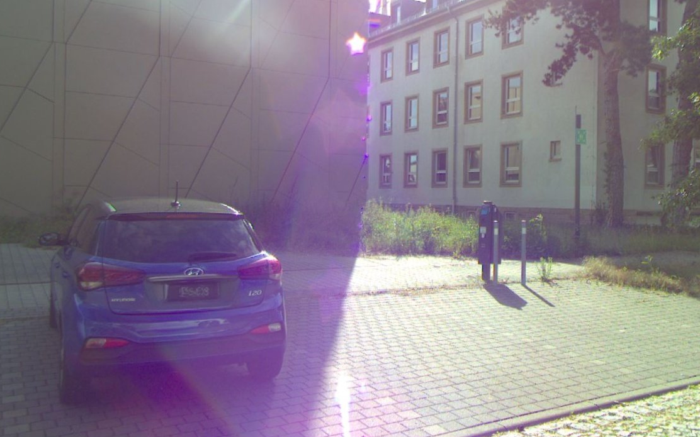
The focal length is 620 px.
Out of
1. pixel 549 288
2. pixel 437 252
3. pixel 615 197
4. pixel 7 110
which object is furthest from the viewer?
pixel 615 197

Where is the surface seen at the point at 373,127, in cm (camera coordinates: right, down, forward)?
(166, -605, 4278)

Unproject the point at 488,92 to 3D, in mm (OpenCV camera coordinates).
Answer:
(7415, -6511, 32800)

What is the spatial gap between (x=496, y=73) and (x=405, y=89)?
8351 millimetres

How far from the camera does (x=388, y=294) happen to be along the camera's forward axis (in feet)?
30.0

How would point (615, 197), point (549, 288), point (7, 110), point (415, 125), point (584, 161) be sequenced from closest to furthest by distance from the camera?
point (549, 288) → point (7, 110) → point (615, 197) → point (584, 161) → point (415, 125)

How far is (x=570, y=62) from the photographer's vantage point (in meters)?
28.0

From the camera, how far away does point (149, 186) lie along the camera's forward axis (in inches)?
697

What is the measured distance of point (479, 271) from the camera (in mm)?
11159

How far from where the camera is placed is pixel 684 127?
478 inches

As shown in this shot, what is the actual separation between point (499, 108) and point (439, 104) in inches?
391

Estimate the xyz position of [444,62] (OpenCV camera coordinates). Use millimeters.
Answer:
(5575, -8808, 35932)

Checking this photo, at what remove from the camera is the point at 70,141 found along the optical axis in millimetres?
16672

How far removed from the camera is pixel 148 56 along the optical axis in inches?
690

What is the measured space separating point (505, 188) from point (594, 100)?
258 inches

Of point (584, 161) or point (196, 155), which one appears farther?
point (584, 161)

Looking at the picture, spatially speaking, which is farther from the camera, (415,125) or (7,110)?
(415,125)

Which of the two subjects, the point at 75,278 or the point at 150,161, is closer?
the point at 75,278

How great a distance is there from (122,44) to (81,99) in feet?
6.09

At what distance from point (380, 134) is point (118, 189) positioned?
26477mm

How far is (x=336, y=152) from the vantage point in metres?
20.7

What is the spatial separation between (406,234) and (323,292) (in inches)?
265

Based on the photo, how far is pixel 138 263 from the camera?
4.54 meters
